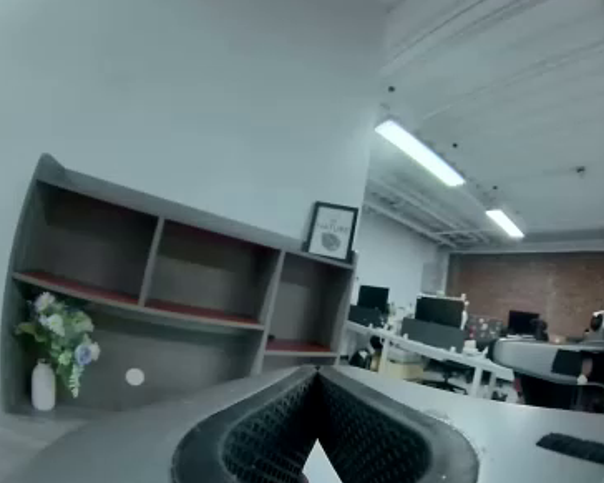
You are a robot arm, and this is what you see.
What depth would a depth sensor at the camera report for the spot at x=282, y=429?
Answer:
~81 mm
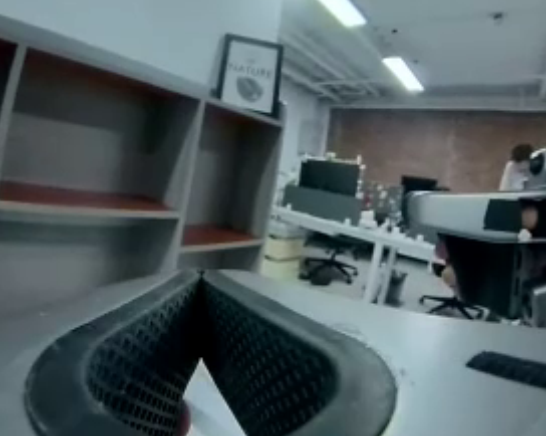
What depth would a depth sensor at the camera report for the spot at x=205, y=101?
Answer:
~496 mm
